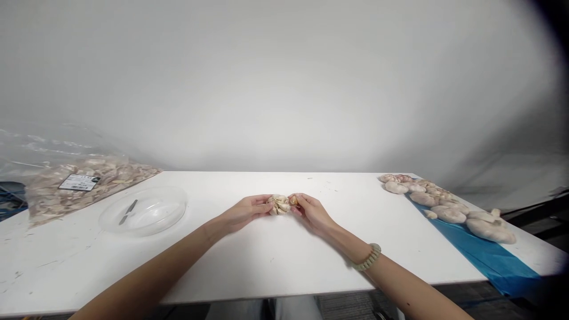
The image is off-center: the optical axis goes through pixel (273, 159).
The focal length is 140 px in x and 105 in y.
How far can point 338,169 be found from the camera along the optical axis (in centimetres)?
82.0

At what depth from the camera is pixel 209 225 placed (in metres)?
0.25

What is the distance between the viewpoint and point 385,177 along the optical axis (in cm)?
52.1

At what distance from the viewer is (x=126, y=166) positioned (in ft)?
1.37

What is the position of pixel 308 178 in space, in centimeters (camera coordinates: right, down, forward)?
(12.9, 9.4, 51.4)

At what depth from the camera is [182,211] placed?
341 millimetres

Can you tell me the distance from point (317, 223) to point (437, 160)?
4.848ft

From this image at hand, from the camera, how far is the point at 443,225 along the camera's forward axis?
0.36 meters

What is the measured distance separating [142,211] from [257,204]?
0.29 meters

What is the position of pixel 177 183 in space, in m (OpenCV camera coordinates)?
(-0.310, 0.104, 0.452)

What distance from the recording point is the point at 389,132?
955mm

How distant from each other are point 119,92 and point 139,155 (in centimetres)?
35.6

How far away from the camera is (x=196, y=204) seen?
0.37 m

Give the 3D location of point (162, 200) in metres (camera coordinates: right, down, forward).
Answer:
(-0.304, 0.148, 0.384)

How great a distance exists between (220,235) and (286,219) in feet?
0.52

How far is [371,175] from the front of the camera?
0.58 m

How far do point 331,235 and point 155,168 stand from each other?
0.59 m

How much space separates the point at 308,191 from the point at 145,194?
483 mm
